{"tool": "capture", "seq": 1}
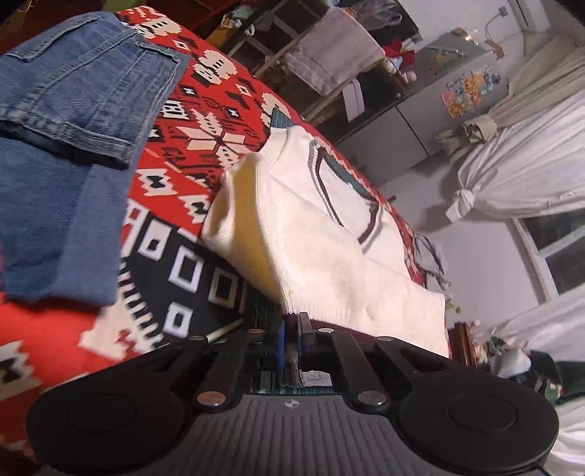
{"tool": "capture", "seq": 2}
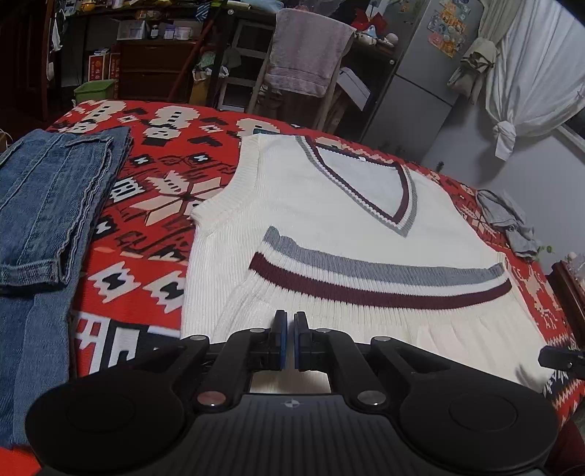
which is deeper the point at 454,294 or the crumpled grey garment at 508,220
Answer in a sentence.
That would be the crumpled grey garment at 508,220.

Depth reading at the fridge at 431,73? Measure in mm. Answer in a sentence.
It's roughly 1191 mm from the lens.

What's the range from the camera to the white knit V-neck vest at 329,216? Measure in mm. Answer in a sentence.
The depth is 267 mm.

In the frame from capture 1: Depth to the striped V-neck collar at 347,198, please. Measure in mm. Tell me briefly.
Maybe 445 mm.

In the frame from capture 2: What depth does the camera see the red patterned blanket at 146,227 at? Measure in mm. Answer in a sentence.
I'd estimate 198 mm.

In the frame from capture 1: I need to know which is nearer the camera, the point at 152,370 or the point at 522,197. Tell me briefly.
The point at 152,370, by the look of it.

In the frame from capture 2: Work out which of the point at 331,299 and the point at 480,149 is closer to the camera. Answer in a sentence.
The point at 331,299 is nearer.

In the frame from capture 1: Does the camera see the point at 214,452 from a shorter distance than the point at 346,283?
Yep

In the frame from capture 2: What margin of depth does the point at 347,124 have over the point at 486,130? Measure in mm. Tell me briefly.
Estimated 421 mm.

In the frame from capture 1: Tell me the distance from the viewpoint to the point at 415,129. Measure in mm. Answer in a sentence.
It's about 1510 mm away.

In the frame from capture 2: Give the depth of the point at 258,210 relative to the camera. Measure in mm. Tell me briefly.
Close to 237 mm.

